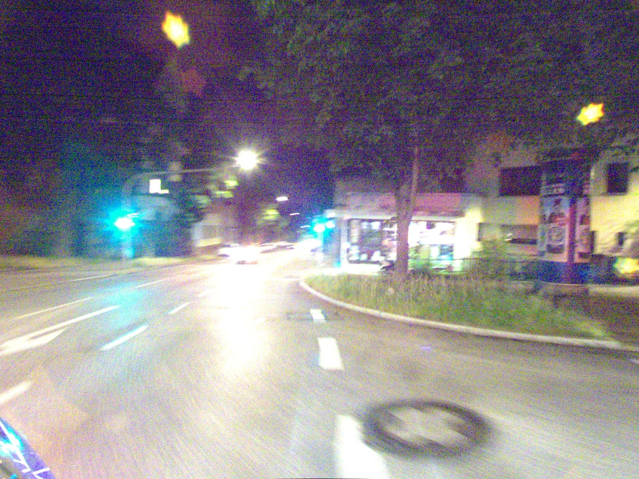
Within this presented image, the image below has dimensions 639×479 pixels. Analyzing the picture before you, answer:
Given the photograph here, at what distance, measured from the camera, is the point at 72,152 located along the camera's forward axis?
25.2 metres

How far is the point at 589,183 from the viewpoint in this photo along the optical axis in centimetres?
1126

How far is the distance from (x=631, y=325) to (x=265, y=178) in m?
59.6

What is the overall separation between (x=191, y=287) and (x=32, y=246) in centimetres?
1955

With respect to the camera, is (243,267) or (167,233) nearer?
(243,267)

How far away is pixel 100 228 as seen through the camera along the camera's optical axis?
100ft

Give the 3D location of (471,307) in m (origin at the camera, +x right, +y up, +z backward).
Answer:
(2.94, -1.27, -7.67)

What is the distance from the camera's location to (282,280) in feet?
60.7

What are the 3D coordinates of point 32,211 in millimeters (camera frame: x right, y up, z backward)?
(-21825, 2047, -30629)

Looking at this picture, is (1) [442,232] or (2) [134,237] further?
(2) [134,237]

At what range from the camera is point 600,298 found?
1102cm

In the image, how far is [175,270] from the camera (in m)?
23.1

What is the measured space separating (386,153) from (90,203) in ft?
89.1

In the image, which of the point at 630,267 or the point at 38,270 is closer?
the point at 630,267

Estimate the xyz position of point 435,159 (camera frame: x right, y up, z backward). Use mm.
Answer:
(3320, 2244, -11405)

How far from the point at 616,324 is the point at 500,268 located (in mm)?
8947

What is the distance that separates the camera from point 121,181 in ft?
85.9

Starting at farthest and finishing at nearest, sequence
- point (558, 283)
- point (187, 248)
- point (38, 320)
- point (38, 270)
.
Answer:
point (187, 248) > point (38, 270) > point (558, 283) > point (38, 320)

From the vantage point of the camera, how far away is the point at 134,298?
11415 mm

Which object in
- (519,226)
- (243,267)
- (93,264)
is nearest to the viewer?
(519,226)

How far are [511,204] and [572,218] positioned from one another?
23.3ft

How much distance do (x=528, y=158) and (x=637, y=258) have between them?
5756 millimetres

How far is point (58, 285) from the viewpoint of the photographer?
14724 mm
